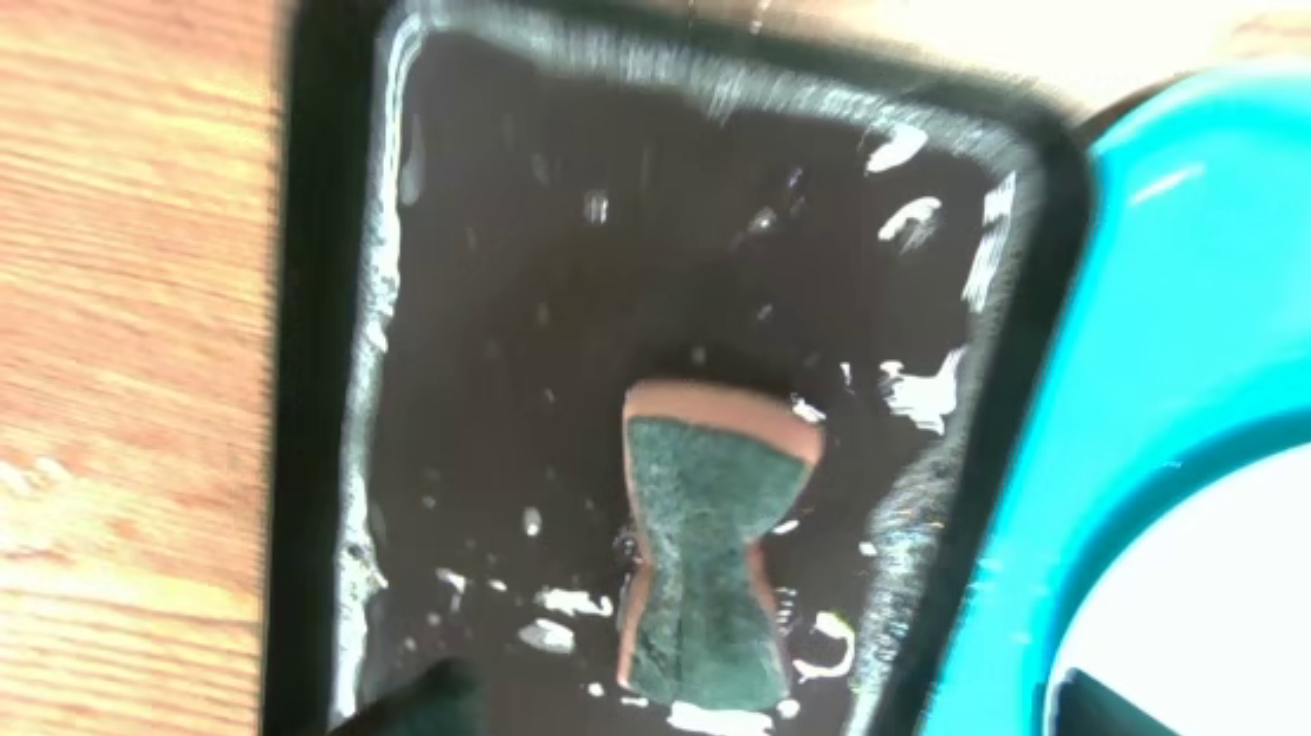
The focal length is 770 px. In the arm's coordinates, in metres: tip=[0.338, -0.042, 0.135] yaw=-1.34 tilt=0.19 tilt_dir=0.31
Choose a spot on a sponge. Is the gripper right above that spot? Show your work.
Sponge: at (722, 450)
Going straight down, the gripper lands at: (763, 444)
Error right in the picture: about -0.011 m
Error up in the picture: about -0.002 m
Picture right, in the arm's axes = (cos(yaw), sin(yaw)) = (cos(-1.34), sin(-1.34)) = (0.229, -0.973)
Picture up, in the arm's axes = (-sin(yaw), cos(yaw)) = (0.973, 0.229)
Move = error right * picture right + error up * picture up = -0.011 * (0.229, -0.973) + (-0.002) * (0.973, 0.229) = (-0.004, 0.010) m
Target = tip + move = (0.338, -0.042) + (-0.004, 0.010) = (0.334, -0.032) m
Distance to move = sqrt((-0.004)^2 + 0.010^2) = 0.011 m
Lined up (within 0.02 m)? 0.011 < 0.02, so yes
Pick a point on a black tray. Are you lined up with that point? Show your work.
Black tray: at (292, 718)
Going straight down, the gripper lands at: (763, 444)
Error right in the picture: about -0.145 m
Error up in the picture: about -0.093 m
Picture right, in the arm's axes = (cos(yaw), sin(yaw)) = (cos(-1.34), sin(-1.34)) = (0.229, -0.973)
Picture up, in the arm's axes = (-sin(yaw), cos(yaw)) = (0.973, 0.229)
Move = error right * picture right + error up * picture up = -0.145 * (0.229, -0.973) + (-0.093) * (0.973, 0.229) = (-0.124, 0.120) m
Target = tip + move = (0.338, -0.042) + (-0.124, 0.120) = (0.214, 0.078) m
Distance to move = sqrt((-0.124)^2 + 0.120^2) = 0.173 m
Lined up (within 0.02 m)? 0.173 >= 0.02, so no
